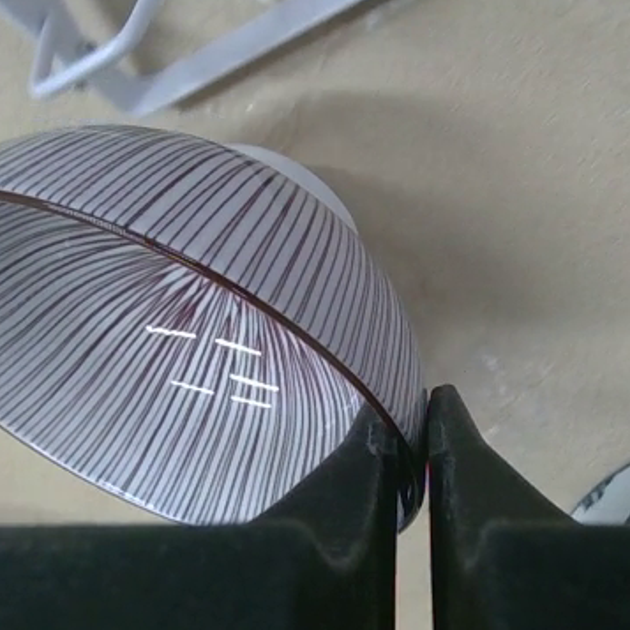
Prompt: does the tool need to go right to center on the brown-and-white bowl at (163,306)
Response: Nope.

